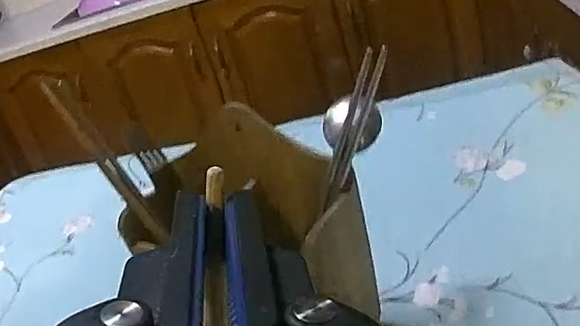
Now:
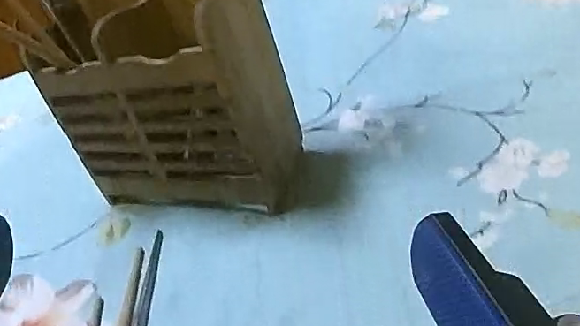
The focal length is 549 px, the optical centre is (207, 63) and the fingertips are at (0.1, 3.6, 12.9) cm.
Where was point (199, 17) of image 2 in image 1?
[311, 239]
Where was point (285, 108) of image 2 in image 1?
[370, 293]
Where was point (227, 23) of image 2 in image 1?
[333, 240]
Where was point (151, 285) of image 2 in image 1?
out of view
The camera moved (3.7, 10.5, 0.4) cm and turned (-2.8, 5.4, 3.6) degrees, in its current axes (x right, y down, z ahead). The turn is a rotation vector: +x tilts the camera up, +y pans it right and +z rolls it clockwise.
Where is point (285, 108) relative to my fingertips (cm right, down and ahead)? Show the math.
In image 1: (370, 293)
Lens distortion: too large to triangulate
Depth by eye ≈ 34.4 cm
Right of the camera = (x − centre x) × depth / focal length = (285 − 207) × 34.4 / 549 = 4.9 cm
Down from the camera = (y − centre y) × depth / focal length = (108 − 63) × 34.4 / 549 = 2.8 cm
Offset = (right, down, depth) − fingertips = (4.9, 2.8, 34.4) − (0.1, 3.6, 12.9) = (4.8, -0.8, 21.5) cm
Between the fingers? no
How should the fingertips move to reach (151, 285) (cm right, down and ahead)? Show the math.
In image 1: out of view, so can't triangulate
Depth by eye ≈ 30.6 cm
Right of the camera ≈ -3.4 cm
Down from the camera ≈ 13.2 cm
Offset = (right, down, depth) − fingertips = (-3.4, 13.2, 30.6) − (0.1, 3.6, 12.9) = (-3.5, 9.6, 17.7) cm
Between the fingers? no
